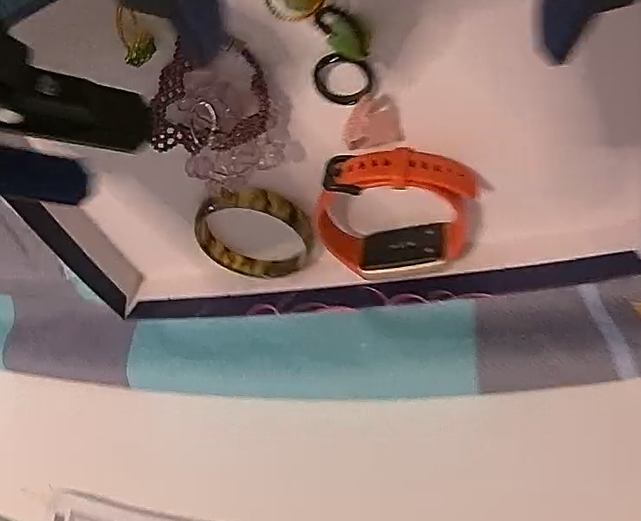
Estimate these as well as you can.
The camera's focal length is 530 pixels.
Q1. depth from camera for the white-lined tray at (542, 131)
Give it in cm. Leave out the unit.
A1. 19.2

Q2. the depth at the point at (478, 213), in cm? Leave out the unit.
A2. 23.6

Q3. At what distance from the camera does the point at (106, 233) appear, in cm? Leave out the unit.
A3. 29.9

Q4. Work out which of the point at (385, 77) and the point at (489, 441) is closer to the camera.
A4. point at (385, 77)

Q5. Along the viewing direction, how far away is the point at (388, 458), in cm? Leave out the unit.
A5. 30.5

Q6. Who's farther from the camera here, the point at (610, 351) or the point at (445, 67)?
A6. point at (610, 351)

